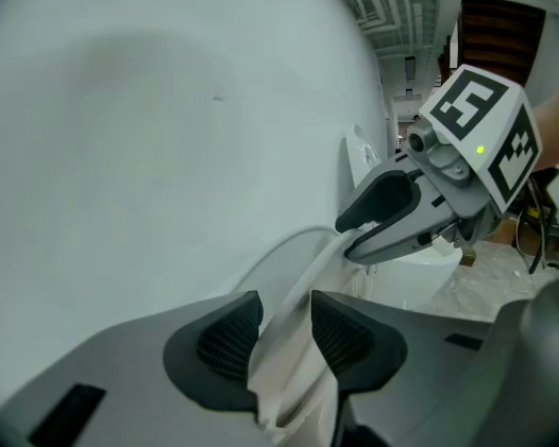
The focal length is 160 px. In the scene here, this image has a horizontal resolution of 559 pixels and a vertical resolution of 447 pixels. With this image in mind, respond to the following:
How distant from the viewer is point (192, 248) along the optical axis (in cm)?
30.0

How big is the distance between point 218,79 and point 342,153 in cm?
72.0

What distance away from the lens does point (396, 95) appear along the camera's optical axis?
3.306 meters

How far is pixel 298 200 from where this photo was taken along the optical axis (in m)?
0.540

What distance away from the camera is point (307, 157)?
546 millimetres

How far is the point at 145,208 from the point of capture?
0.224 metres

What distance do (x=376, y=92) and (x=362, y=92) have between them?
0.898 meters

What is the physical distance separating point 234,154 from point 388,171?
303 millimetres

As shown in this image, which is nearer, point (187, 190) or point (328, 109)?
point (187, 190)

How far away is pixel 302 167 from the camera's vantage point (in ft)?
1.741

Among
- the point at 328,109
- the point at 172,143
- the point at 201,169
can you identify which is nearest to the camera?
the point at 172,143

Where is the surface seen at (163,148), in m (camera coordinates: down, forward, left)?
(-0.126, 0.225, 0.201)

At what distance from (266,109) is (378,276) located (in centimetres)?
88.2

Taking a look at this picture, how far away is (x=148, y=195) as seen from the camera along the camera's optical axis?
22.4 cm

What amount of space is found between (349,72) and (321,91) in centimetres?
59.2

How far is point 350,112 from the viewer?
2.713 feet

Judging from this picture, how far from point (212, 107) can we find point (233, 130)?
6.6cm

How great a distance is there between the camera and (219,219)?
33.5 centimetres

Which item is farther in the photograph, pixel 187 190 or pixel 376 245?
pixel 187 190

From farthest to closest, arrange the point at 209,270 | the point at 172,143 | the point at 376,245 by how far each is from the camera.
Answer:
the point at 209,270 → the point at 172,143 → the point at 376,245

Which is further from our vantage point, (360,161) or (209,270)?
(360,161)

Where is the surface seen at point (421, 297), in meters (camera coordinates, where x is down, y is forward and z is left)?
(0.417, 0.658, -0.757)

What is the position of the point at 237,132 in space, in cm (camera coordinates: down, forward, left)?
(-20.6, 32.5, 9.6)
